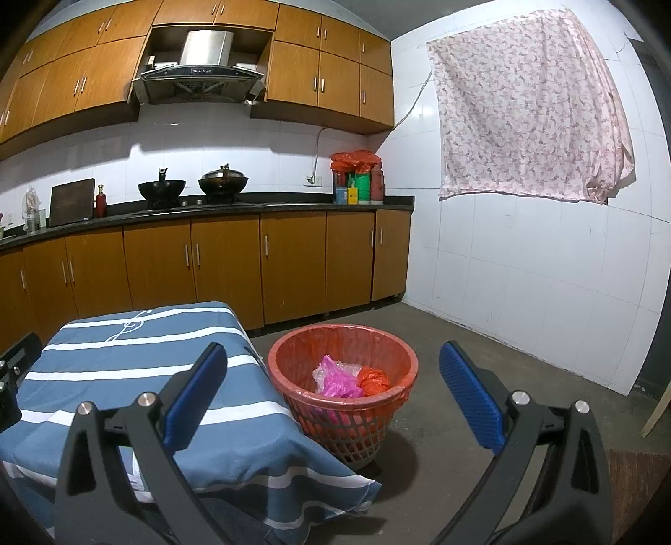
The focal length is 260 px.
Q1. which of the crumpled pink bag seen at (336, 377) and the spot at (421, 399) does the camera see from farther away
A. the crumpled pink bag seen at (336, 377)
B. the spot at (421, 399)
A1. B

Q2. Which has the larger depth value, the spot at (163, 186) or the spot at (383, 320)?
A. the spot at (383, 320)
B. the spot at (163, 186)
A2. A

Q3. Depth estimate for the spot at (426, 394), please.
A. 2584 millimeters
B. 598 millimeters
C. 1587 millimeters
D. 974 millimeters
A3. D

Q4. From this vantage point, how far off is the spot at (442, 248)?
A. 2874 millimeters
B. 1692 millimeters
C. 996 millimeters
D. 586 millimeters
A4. B

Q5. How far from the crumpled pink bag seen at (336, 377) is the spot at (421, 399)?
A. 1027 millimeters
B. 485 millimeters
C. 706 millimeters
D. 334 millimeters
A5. C

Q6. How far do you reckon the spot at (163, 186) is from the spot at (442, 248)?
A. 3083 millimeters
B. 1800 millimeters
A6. B

